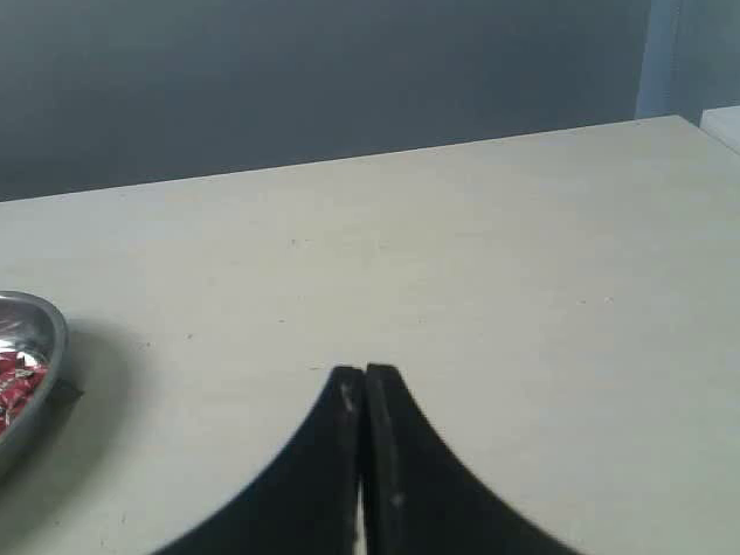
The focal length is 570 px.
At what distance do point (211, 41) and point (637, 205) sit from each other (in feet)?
1.616

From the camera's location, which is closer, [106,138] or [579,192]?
[579,192]

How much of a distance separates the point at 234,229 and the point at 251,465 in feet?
0.905

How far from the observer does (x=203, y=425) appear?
0.362 metres

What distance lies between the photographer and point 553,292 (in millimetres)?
419

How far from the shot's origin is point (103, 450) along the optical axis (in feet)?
1.172

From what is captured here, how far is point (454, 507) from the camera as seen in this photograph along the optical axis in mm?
70

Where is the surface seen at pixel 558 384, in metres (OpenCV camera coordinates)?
(0.113, 0.064, 0.352)

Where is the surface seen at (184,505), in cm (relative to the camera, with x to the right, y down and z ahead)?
(-10.0, 12.3, 32.0)

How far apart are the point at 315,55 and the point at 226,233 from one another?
263mm

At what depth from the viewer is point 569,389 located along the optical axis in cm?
34.7

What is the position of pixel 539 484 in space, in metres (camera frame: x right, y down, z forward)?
(0.087, 0.106, 0.303)

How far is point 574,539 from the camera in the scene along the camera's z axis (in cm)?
27.8

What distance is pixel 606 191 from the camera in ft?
1.705

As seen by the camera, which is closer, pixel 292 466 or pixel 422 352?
pixel 292 466

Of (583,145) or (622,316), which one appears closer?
(622,316)

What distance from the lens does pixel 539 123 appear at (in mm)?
741

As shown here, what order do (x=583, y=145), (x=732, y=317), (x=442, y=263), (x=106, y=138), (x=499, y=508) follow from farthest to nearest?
(x=106, y=138)
(x=583, y=145)
(x=442, y=263)
(x=732, y=317)
(x=499, y=508)

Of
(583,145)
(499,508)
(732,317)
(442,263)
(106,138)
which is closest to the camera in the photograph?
(499,508)

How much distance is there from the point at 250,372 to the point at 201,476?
79mm

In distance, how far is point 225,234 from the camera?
549 mm

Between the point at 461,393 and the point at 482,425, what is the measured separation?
0.087 ft

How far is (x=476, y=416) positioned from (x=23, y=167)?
665 mm
